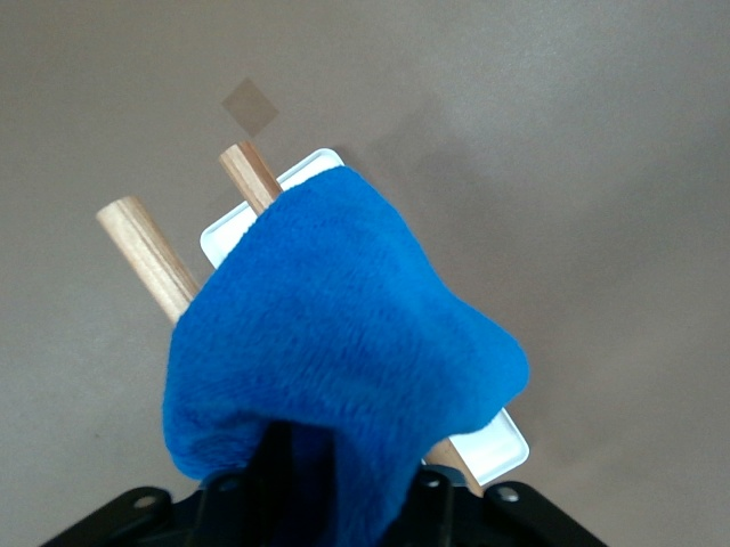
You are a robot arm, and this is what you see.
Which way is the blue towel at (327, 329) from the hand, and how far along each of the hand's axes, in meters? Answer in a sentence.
The blue towel is 0.001 m left, 0.052 m up and 0.040 m back.

